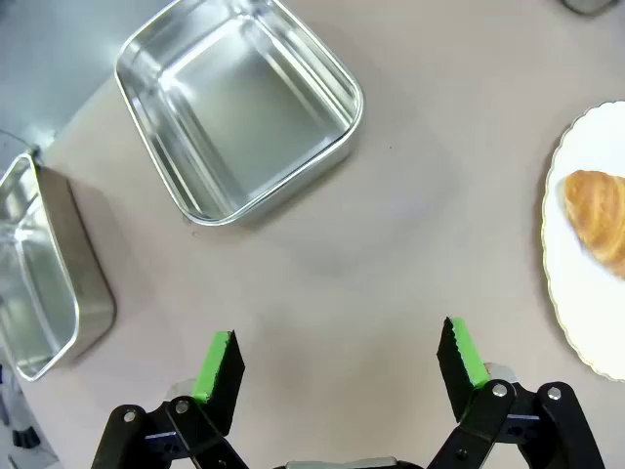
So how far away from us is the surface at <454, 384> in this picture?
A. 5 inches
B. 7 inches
A
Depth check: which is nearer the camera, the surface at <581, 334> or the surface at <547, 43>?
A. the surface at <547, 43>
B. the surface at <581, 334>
B
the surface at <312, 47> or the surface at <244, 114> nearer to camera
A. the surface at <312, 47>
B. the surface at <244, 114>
A
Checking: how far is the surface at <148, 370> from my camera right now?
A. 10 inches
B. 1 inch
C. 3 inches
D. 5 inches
A
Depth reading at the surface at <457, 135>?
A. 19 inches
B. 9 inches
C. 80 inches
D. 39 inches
B
